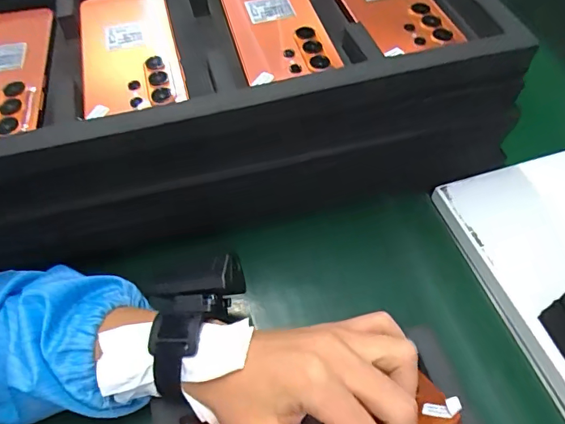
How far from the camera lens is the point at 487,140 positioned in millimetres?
408

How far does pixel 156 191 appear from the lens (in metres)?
0.35

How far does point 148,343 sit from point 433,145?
279mm

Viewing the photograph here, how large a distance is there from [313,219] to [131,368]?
0.702 feet

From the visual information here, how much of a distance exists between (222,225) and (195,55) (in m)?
0.15

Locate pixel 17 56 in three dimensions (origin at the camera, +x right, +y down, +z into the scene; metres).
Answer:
(-0.222, -0.131, 0.370)

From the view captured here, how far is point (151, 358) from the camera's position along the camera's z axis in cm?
30.2

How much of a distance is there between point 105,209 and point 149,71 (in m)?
0.11

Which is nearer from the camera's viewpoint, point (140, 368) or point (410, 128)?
point (140, 368)

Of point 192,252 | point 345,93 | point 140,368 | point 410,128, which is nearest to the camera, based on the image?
point 140,368

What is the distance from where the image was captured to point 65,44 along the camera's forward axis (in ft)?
1.29

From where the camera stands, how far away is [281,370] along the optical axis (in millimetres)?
258

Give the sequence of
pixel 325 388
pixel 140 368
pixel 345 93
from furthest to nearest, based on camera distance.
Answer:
pixel 345 93 → pixel 140 368 → pixel 325 388

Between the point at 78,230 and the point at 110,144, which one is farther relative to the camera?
the point at 78,230

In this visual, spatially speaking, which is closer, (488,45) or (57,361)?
(57,361)

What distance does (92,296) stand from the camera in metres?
0.34

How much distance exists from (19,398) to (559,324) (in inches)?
15.35

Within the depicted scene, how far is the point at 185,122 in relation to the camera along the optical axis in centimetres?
30.9

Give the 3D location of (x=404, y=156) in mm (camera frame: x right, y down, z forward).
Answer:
(105, -48, 398)

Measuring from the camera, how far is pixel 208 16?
425 mm

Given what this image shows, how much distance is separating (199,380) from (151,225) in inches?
5.78

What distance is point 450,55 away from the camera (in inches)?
13.35

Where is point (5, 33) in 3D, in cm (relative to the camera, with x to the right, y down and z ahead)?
(-25.9, -16.7, 41.2)
